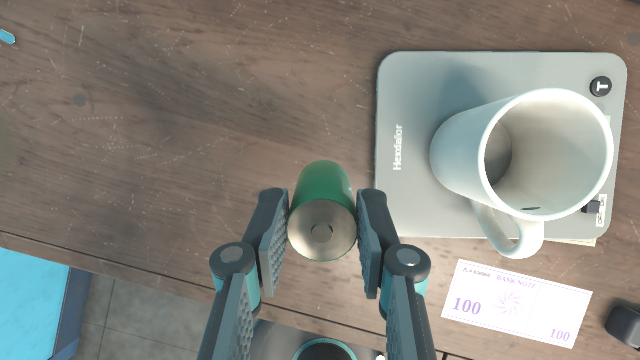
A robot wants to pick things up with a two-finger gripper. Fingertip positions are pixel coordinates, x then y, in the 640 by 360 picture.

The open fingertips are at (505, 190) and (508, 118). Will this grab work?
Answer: No

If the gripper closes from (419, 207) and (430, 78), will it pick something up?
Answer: No

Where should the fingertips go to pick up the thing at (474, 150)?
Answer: [[507, 218], [520, 88]]

